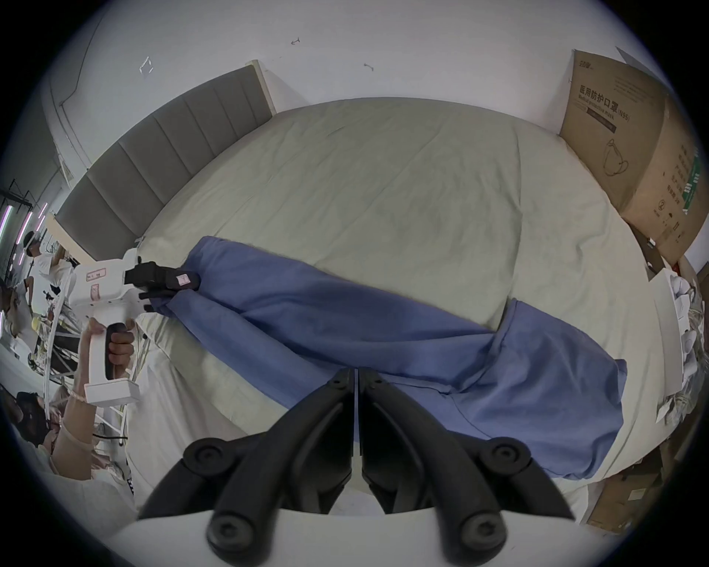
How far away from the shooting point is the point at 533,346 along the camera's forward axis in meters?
0.153

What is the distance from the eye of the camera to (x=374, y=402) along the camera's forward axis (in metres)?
0.075

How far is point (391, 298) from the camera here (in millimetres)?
213

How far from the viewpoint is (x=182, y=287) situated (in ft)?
0.796

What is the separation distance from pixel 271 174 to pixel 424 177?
333 mm

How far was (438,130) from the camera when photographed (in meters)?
0.430

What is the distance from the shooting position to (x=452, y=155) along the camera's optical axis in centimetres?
35.4

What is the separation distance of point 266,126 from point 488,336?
1090 millimetres

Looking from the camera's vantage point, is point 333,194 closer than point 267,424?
No

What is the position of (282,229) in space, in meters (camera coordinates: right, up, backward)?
(-0.111, 0.084, -0.306)

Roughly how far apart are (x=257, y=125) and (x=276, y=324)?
44.72 inches

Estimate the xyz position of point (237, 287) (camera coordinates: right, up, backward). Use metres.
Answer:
(-0.156, -0.005, -0.254)

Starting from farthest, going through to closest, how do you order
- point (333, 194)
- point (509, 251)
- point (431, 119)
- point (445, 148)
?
1. point (431, 119)
2. point (445, 148)
3. point (333, 194)
4. point (509, 251)

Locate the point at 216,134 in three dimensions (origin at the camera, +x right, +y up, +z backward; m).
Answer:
(-0.602, 0.653, -0.633)

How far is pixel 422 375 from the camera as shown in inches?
6.69

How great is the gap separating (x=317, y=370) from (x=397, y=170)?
1.136 ft

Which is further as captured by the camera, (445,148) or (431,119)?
(431,119)

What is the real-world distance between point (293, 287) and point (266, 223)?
156mm

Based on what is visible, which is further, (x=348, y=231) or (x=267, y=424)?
(x=348, y=231)

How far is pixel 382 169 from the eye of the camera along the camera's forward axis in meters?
0.350

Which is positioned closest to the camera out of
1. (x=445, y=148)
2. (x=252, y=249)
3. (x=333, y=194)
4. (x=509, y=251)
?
(x=509, y=251)

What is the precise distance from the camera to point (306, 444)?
50mm

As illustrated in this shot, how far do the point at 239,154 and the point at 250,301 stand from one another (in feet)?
2.085
